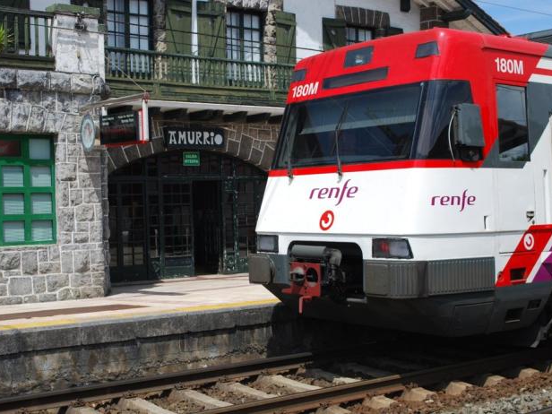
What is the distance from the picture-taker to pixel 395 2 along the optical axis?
806 inches

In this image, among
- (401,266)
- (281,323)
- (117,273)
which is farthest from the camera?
(117,273)

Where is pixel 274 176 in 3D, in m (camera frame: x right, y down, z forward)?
(-0.02, -0.34, 9.42)

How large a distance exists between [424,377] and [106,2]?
1072 centimetres

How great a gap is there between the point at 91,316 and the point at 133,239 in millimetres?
6327

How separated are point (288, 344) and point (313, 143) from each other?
10.4ft

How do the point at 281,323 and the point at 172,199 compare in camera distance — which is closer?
the point at 281,323

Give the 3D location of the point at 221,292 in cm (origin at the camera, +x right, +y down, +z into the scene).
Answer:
(-89, 141, 1383)

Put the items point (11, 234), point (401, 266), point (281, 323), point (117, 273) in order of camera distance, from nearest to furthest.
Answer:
point (401, 266)
point (281, 323)
point (11, 234)
point (117, 273)

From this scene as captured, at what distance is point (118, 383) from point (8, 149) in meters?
5.70

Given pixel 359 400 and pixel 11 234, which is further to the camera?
pixel 11 234

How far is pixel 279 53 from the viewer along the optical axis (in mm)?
18642

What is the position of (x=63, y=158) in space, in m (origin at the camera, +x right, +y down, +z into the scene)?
(-3.38, -0.77, 13.32)

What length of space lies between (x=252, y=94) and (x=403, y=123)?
9.91 metres

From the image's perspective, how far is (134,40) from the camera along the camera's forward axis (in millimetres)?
16823

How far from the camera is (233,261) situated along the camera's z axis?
18.1 m

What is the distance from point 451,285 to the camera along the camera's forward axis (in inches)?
310

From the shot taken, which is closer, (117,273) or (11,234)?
(11,234)

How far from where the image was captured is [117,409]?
8.32 metres

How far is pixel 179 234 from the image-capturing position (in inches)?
686

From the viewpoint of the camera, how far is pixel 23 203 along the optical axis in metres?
13.1

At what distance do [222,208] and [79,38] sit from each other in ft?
18.3

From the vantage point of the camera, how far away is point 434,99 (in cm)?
793
